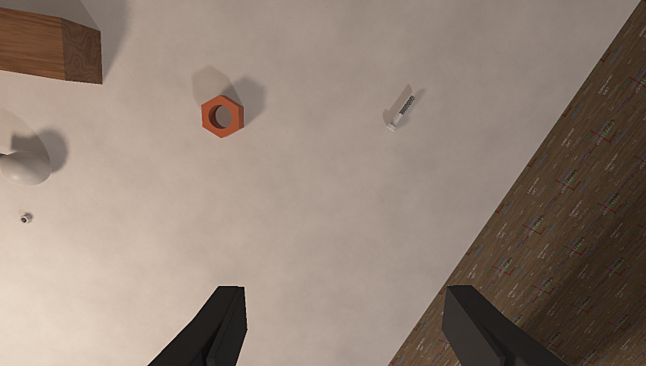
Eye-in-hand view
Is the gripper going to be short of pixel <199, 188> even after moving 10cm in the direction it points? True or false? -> true
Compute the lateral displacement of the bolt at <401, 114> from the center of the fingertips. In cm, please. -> right by 8.0cm
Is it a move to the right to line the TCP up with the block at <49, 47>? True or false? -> false
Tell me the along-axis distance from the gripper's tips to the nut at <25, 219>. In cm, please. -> about 24.1cm
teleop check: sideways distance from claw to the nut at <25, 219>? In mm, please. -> left by 369mm
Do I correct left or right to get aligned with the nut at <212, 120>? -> left
